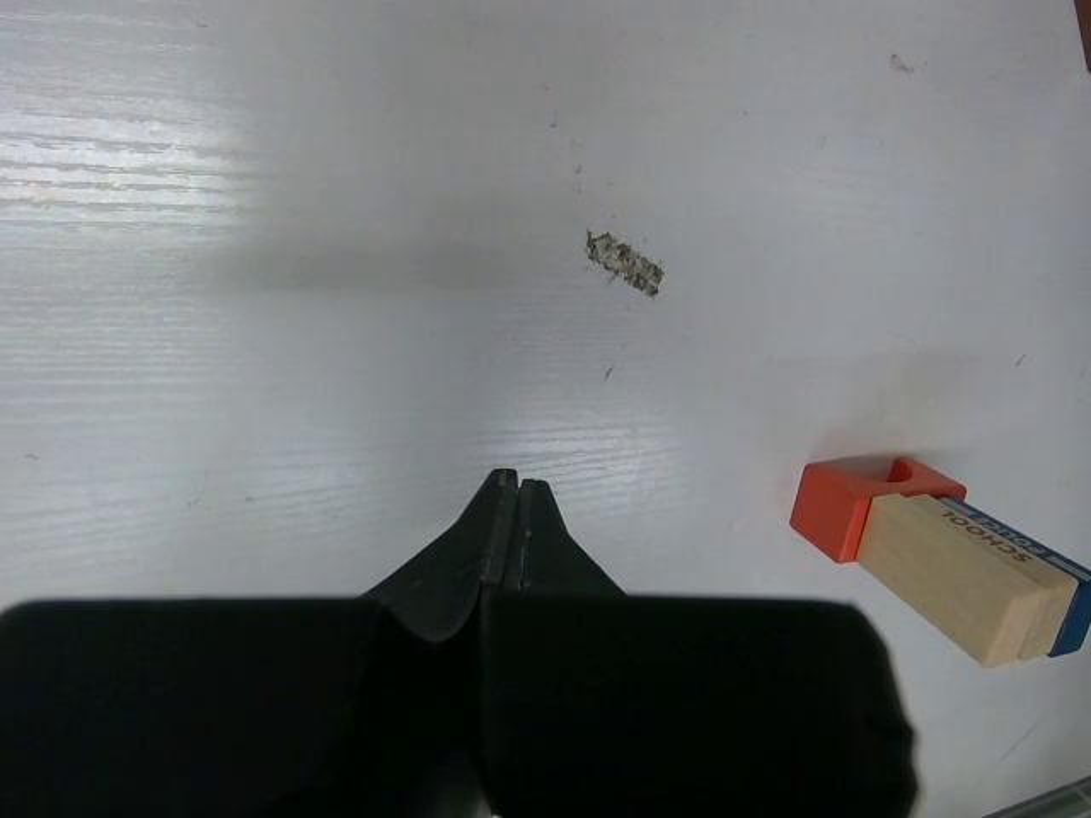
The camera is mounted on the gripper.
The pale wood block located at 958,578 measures 3.0 centimetres across.
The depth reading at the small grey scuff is 21.3 centimetres.
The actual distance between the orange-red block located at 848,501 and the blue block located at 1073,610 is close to 7.5 centimetres.
